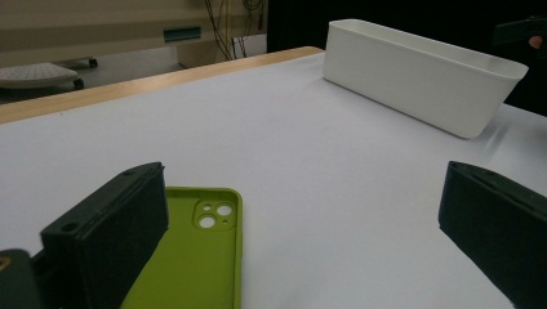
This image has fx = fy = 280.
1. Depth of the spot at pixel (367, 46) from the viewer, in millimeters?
About 422 millimeters from the camera.
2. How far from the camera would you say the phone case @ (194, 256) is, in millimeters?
Roughly 197 millimeters.
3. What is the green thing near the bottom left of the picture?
a phone case
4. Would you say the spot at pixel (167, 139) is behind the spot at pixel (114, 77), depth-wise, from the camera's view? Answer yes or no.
no
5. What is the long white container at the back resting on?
The long white container is on the white tabletop.
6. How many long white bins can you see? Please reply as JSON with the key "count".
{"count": 1}
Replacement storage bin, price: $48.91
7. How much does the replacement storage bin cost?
$48.91
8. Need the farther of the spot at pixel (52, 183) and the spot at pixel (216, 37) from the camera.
The farther one is the spot at pixel (216, 37).
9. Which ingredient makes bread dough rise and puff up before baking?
yeast
